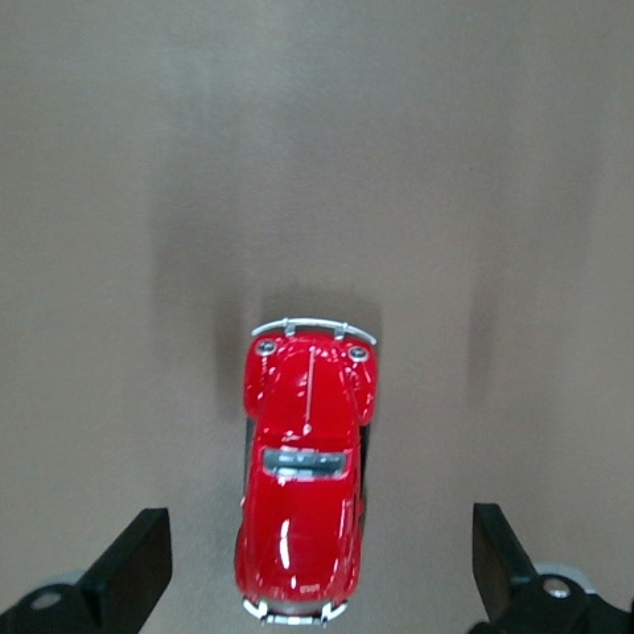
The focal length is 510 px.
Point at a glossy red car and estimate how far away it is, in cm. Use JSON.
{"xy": [309, 373], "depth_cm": 16.5}
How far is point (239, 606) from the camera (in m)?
0.20
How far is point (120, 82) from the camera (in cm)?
17.2
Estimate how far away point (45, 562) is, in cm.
19.6
